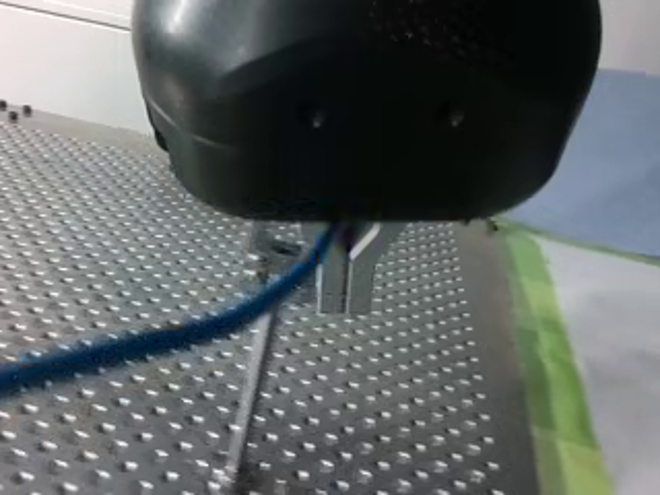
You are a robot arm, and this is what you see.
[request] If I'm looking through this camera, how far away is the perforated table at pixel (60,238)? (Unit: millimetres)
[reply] about 462mm
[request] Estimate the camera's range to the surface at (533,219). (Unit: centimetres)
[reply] about 74.0cm
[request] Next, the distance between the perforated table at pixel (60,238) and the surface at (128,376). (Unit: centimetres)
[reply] about 17.0cm
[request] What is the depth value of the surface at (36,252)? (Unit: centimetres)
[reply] about 43.6cm
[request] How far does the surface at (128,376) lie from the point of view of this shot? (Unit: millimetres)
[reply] about 342mm
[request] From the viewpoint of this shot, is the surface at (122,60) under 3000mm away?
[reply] yes
